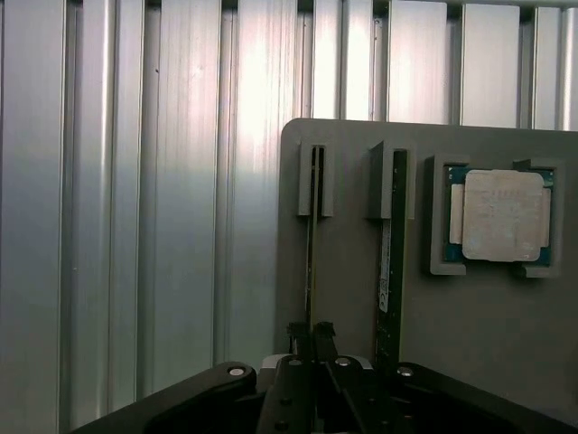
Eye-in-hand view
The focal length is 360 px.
the spot at pixel (546, 368) depth value:
0.18 m
the silver processor chip at (500, 215) z distance from camera:
0.17 m
the ram at (312, 234)–the spot at pixel (546, 368) distance:
0.14 m
depth at the ram at (312, 234):
0.16 m
the table at (135, 227) camera depth:
0.18 m
farther from lens, the spot at pixel (107, 296) or the spot at pixel (424, 385):
The spot at pixel (107, 296)
